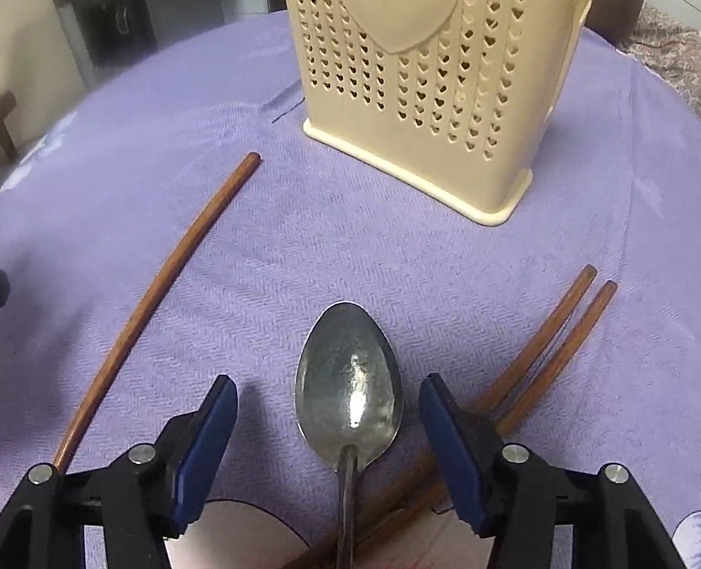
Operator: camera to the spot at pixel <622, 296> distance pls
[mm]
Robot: Looking through the camera, the spot at pixel <622, 296> is about 147mm away.
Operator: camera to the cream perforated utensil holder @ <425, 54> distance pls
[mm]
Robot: Looking through the camera, the cream perforated utensil holder @ <425, 54> is about 126mm away.
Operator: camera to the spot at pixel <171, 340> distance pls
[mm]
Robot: Looking through the camera, the spot at pixel <171, 340> is about 140mm away.
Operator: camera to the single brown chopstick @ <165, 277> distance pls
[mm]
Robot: Looking through the camera, the single brown chopstick @ <165, 277> is about 152mm away.
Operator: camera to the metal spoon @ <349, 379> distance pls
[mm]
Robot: Looking through the camera, the metal spoon @ <349, 379> is about 116mm away.
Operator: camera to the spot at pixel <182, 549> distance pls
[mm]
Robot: Looking through the camera, the spot at pixel <182, 549> is about 95mm away.
